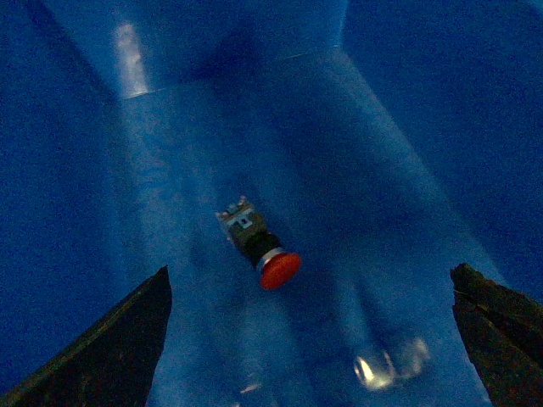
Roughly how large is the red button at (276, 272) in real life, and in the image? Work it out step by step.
Physical size: about 3.5 cm
Endpoints: (262, 287), (295, 254)
Size in the image = sqrt((295 - 262)^2 + (287 - 254)^2) = 47 px
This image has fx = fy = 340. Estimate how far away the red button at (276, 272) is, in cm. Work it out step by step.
Depth = focal length * physical size / size in the image = 340 * 3.5 / 47 = 25.3 cm
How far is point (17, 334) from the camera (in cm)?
14.8
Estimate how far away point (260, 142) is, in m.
0.370
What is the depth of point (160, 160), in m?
0.360
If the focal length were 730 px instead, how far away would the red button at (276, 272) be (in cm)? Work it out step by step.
Depth = focal length * physical size / size in the image = 730 * 3.5 / 47 = 54.4 cm
